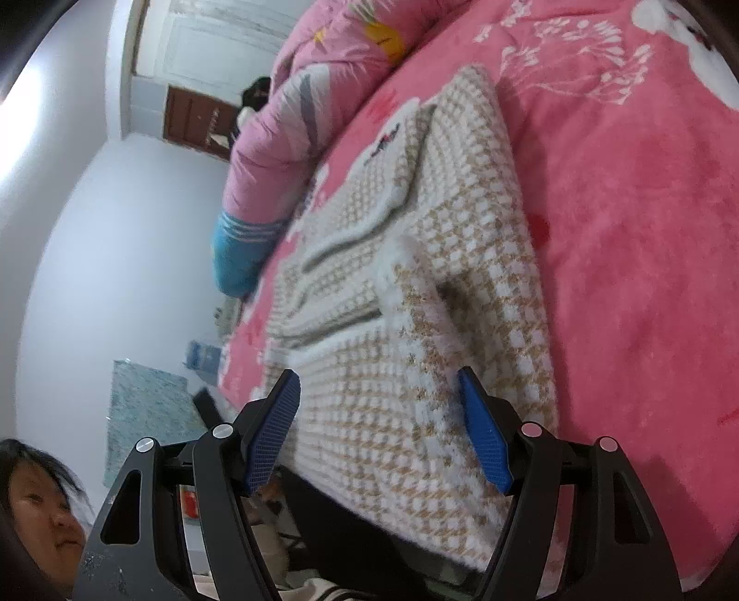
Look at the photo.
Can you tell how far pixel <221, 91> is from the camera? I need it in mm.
1695 mm

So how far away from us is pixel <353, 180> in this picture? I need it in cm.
32 cm

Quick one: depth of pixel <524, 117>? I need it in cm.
17 cm

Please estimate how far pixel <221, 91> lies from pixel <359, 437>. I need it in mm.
2836 mm

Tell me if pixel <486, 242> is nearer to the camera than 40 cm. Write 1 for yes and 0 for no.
1

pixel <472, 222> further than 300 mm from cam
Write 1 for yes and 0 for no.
0

